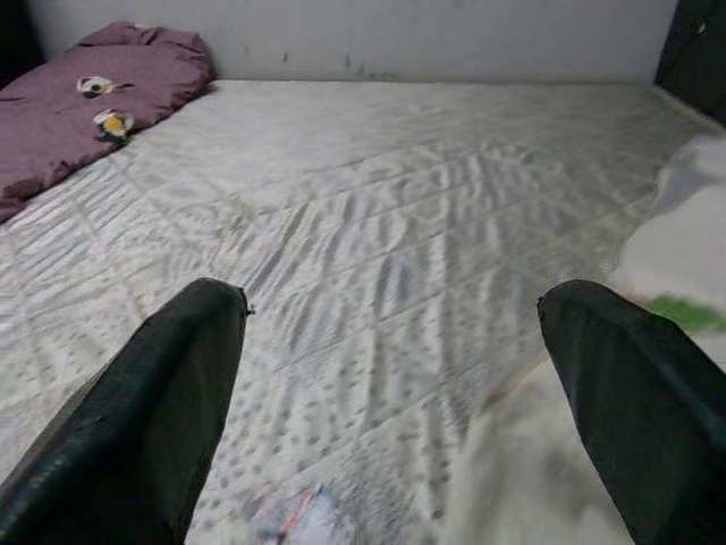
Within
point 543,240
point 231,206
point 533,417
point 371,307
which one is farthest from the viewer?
point 231,206

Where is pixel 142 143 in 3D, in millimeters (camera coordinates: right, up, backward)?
(-451, 257, -936)

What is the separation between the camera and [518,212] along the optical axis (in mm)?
660

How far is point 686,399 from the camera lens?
0.062 metres

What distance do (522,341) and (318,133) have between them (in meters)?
0.662

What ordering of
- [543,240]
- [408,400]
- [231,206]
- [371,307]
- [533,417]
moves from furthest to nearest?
[231,206] > [543,240] > [371,307] > [408,400] > [533,417]

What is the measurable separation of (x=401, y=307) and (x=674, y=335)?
1.386 feet

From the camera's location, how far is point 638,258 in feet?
1.173

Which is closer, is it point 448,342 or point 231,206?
point 448,342

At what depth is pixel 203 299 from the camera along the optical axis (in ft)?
0.278

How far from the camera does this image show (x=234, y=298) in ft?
0.310

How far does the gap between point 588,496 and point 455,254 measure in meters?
0.337

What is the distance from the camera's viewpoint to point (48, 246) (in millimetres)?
617

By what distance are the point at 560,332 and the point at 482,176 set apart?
70.4 centimetres

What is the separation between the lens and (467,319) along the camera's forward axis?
0.474 metres

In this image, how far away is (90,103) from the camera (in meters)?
1.063

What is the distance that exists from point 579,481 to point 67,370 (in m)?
0.434

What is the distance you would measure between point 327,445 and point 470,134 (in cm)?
74.0

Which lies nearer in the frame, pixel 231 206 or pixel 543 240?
pixel 543 240

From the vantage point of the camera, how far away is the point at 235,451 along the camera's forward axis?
0.354m

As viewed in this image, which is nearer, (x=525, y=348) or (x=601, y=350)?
(x=601, y=350)

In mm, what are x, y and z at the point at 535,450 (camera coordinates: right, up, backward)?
(108, -112, -288)

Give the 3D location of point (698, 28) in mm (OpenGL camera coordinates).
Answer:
(732, 528, -1013)
